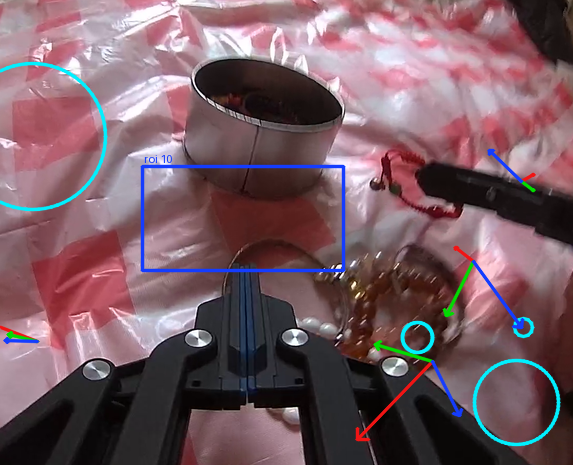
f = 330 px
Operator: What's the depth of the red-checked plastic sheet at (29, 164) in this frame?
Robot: 0.139 m
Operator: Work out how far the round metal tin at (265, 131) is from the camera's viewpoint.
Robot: 0.159 m
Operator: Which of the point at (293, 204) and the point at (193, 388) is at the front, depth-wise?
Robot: the point at (193, 388)
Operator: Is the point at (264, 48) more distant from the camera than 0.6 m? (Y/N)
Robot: N
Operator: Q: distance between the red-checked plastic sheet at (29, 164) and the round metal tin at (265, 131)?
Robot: 0.137 m
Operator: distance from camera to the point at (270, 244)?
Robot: 0.174 m
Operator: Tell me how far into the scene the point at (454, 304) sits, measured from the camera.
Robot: 0.186 m
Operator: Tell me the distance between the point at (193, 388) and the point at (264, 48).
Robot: 0.319 m
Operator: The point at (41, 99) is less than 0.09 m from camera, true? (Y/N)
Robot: N
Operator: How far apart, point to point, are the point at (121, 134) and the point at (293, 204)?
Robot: 0.115 m
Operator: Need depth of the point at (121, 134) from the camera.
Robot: 0.175 m
